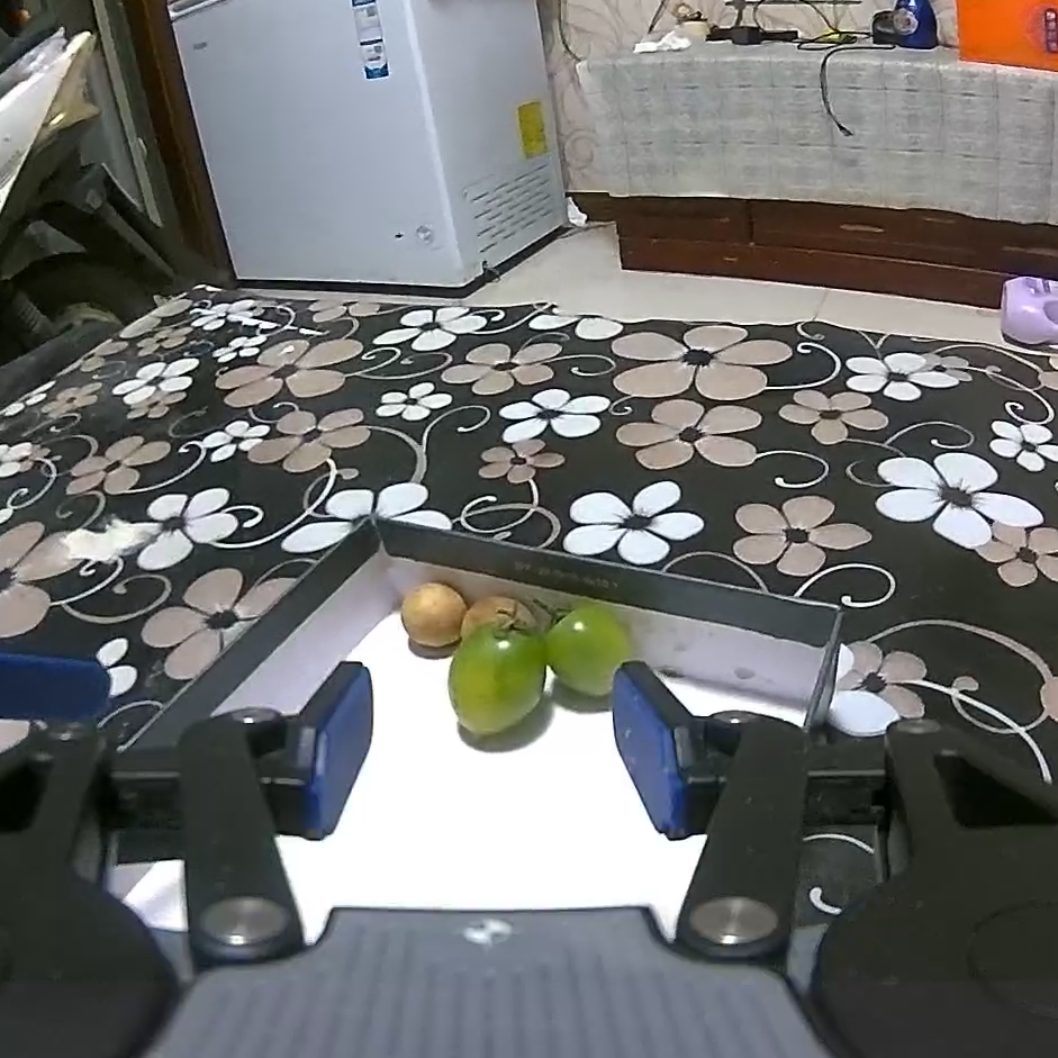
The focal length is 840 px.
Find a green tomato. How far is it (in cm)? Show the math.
Location: (587, 645)
Endpoints: (566, 684), (609, 613)
Apparent size = √((609 − 566)² + (684 − 613)²) = 83 px
Physical size ≈ 2.6 cm
Depth = focal length × physical size / apparent size = 840 × 2.6 / 83 = 26.3 cm
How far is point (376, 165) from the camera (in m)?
1.829
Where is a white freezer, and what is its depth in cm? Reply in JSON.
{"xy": [368, 92], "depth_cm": 172.1}
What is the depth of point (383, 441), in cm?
44.6
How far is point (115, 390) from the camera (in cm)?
58.4
